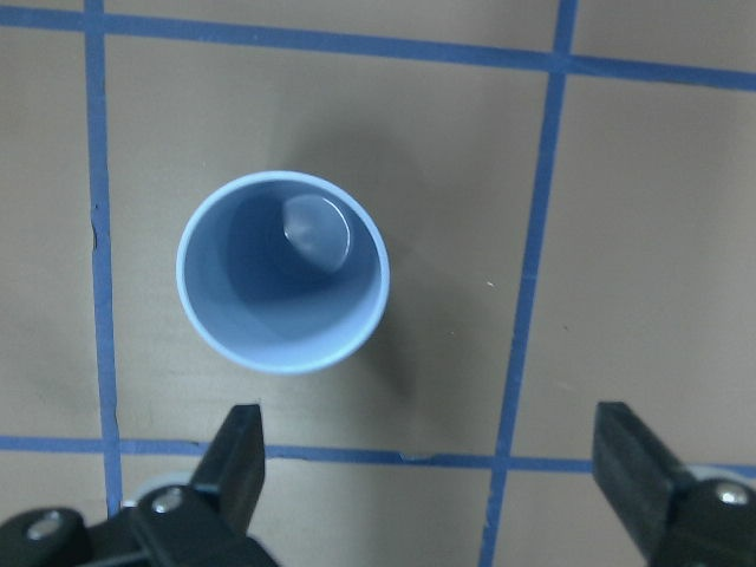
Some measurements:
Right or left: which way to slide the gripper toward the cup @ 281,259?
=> Easy: left.
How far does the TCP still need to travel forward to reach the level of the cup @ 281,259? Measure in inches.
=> Approximately 6 inches.
